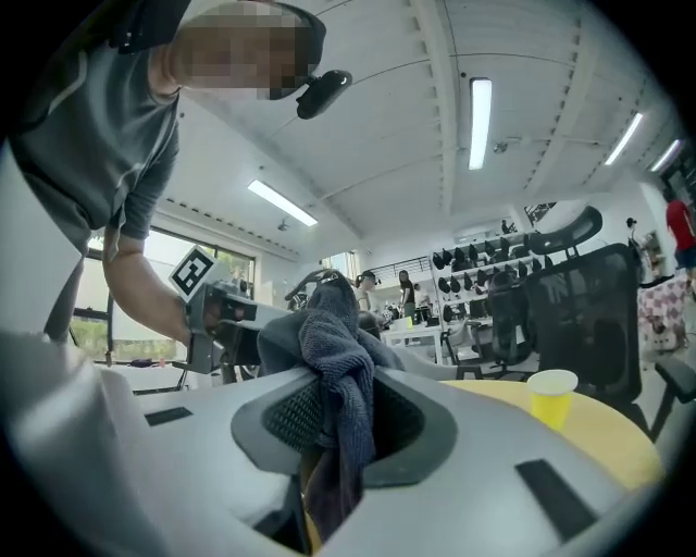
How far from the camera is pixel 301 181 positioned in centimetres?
196.2

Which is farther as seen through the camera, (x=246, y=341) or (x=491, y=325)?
(x=491, y=325)

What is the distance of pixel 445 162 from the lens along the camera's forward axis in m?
1.79

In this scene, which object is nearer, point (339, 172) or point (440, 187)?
point (339, 172)

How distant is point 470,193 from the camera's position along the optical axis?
2428 mm

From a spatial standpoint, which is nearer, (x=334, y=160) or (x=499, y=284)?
(x=499, y=284)

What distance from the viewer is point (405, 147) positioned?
1674 millimetres

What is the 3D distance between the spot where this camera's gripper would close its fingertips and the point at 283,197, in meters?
2.30

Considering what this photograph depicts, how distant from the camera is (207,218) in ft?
7.55

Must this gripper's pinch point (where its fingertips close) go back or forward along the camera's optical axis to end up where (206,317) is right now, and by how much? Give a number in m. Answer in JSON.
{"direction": "forward", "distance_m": 0.051}

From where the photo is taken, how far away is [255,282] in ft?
11.11

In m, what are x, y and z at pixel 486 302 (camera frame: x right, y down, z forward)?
(2.070, 0.307, 2.024)

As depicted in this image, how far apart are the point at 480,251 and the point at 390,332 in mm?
2025

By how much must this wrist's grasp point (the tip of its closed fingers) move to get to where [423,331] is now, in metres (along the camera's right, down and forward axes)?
(0.754, 0.432, 1.408)

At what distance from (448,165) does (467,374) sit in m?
2.50

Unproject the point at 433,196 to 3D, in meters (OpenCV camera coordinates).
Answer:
(1.551, -1.572, 2.602)

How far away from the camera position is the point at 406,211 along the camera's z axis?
3037mm

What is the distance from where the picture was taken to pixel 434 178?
2.19 metres

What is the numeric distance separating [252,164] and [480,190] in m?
3.75

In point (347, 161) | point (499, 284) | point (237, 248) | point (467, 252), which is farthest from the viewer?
point (237, 248)

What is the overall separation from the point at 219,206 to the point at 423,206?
12.118ft

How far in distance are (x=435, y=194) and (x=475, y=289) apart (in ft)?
5.86

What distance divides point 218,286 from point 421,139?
247.8 centimetres

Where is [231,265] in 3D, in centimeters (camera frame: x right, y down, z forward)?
(-246.0, -34.6, 301.7)

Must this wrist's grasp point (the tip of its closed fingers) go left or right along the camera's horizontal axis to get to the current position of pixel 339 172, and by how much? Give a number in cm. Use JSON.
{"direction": "left", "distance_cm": 11.1}

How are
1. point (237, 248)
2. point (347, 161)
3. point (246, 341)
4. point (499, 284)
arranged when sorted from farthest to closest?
point (237, 248)
point (347, 161)
point (499, 284)
point (246, 341)

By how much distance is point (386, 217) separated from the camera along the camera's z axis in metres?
3.19
